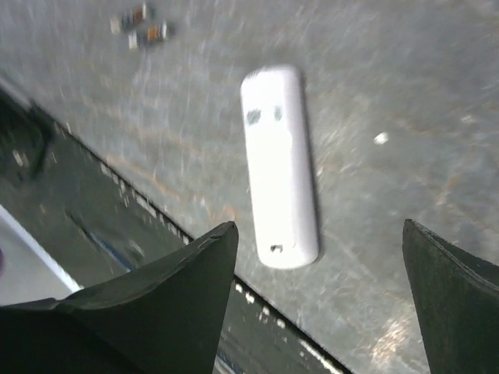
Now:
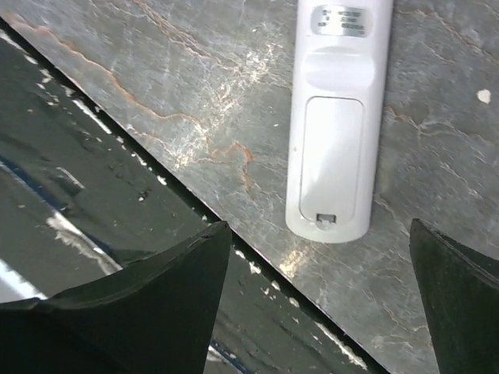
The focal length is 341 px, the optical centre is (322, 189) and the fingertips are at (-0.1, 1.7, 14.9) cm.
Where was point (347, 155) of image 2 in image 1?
[284, 200]
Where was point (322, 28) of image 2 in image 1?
[254, 121]
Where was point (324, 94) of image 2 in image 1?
[262, 162]
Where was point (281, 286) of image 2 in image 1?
[269, 311]
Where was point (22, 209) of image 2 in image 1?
[112, 274]
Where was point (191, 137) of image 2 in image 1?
[199, 209]
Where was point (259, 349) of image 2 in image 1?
[263, 368]
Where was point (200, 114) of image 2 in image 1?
[203, 192]
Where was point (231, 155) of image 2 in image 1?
[224, 216]
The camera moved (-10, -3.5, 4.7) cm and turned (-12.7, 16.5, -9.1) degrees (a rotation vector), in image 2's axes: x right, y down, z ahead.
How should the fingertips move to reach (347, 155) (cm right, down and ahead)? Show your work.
In image 1: (284, 200)
Lens distortion: small
With the camera's turn undone = (284, 200) rotated by (12.7, -16.5, 9.1) degrees = (181, 106)
Disparity in x = 181 - 347 = -166 px
Pixels from centre = 181 - 322 = -141 px
Depth = (focal length · move right - pixels from centre · move ahead) / disparity = (341 · (-10) - (-141) · 4.7) / (-166) = (-3410 - (-662.7)) / (-166) = -2747.3 / (-166) = 16.6 cm
Right of the camera = (x - centre x) · depth / focal length = (347 - 322) · 16.6 / 341 = 1.2 cm
Down from the camera = (y - centre y) · depth / focal length = (155 - 189) · 16.6 / 341 = -1.7 cm
From the fingertips = (right, down, depth) - fingertips = (1.2, -1.7, 16.6) - (-0.1, 1.7, 14.9) = (1.3, -3.4, 1.7) cm
Between the fingers? no
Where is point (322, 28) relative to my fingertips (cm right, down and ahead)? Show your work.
In image 1: (254, 121)
Lens distortion: small
With the camera's turn undone = (254, 121) rotated by (12.7, -16.5, 9.1) degrees = (153, 4)
Disparity in x = 153 - 322 = -169 px
Pixels from centre = 153 - 322 = -169 px
Depth = (focal length · move right - pixels from centre · move ahead) / disparity = (341 · (-10) - (-169) · 4.7) / (-169) = (-3410 - (-794.3)) / (-169) = -2615.7 / (-169) = 15.5 cm
Right of the camera = (x - centre x) · depth / focal length = (322 - 322) · 15.5 / 341 = 0.0 cm
Down from the camera = (y - centre y) · depth / focal length = (28 - 189) · 15.5 / 341 = -7.3 cm
From the fingertips = (right, down, depth) - fingertips = (0.0, -7.3, 15.5) - (-0.1, 1.7, 14.9) = (0.1, -9.0, 0.6) cm
Between the fingers? no
